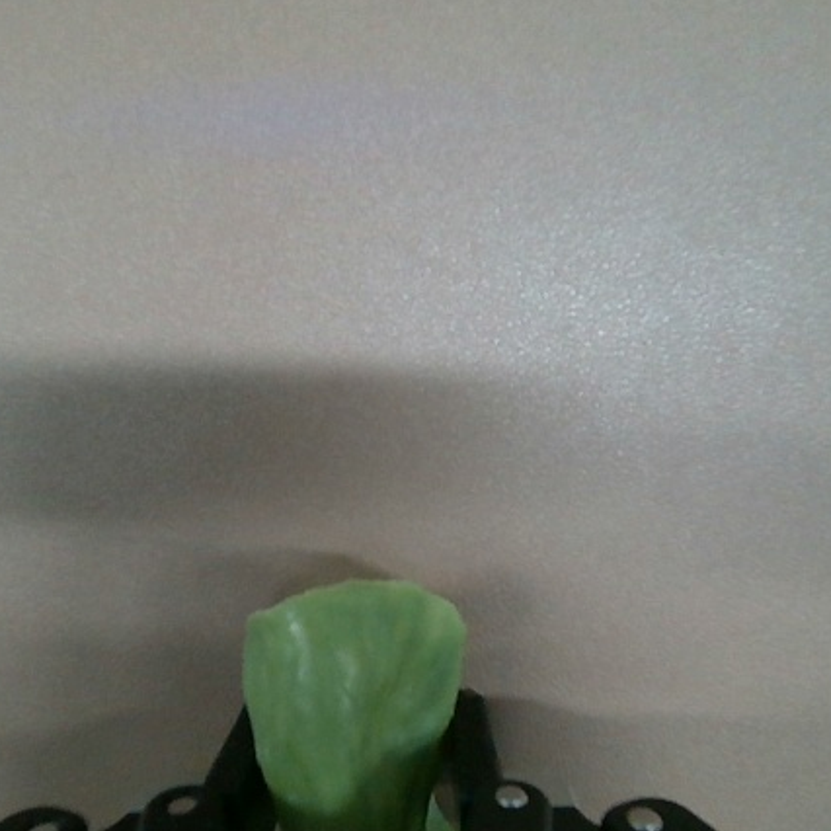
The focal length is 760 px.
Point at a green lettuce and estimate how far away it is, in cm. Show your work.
Location: (354, 666)
Edge pixels: (258, 752), (439, 752)
Span in pixels = 439 − 258 = 181 px
Physical span ≈ 3.1 cm
Depth = focal length × physical span ÷ span in pixels = 760 × 3.1 ÷ 181 = 13.0 cm
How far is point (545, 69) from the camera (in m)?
0.135
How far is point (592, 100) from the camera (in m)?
0.136
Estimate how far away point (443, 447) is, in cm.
14.5
